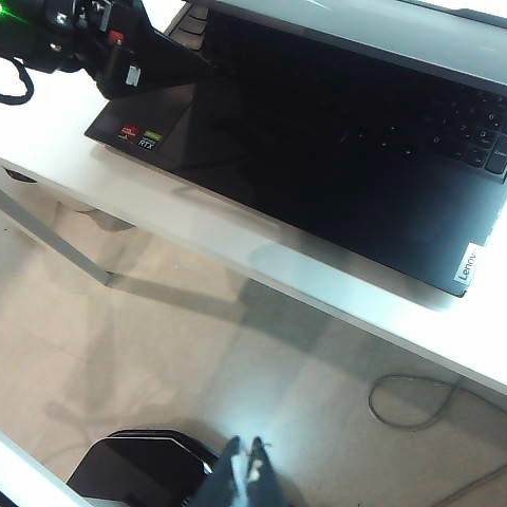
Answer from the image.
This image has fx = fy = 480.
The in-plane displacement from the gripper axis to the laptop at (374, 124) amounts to 7.4 centimetres right and 3.7 centimetres down.
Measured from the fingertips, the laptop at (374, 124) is 34.9 centimetres away.
